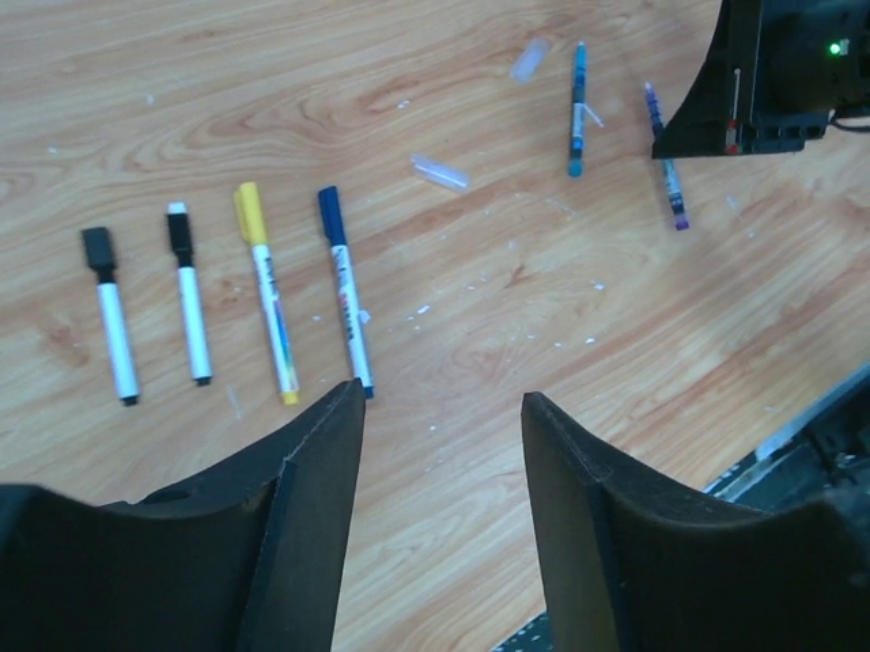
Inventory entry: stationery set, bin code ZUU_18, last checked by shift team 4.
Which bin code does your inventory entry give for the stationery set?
ZUU_18
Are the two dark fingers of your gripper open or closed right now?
Open
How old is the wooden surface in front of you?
Can't tell from the photo
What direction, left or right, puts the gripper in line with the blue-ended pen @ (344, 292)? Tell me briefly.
From what I can see, left.
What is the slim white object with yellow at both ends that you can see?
A marker pen
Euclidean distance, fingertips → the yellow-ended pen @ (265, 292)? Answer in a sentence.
It's 20.8 cm.
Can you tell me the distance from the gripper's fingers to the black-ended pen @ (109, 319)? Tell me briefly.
Something like 24.1 cm.
